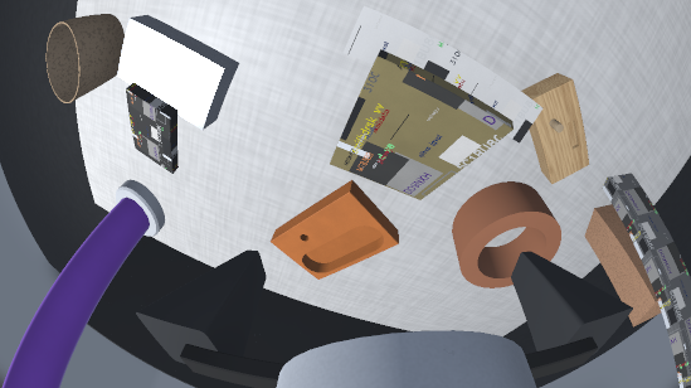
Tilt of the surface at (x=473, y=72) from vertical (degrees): 90
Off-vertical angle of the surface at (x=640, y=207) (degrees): 12
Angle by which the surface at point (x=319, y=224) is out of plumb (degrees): 90
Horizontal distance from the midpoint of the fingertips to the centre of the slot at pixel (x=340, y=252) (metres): 0.140
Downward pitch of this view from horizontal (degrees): 54
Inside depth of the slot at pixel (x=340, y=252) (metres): 0.016
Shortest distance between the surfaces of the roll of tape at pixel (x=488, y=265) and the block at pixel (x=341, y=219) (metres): 0.059
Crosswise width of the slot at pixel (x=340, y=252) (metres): 0.038
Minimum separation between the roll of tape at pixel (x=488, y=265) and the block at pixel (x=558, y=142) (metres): 0.020
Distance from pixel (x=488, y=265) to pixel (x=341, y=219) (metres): 0.170
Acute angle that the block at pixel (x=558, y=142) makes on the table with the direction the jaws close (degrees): 55
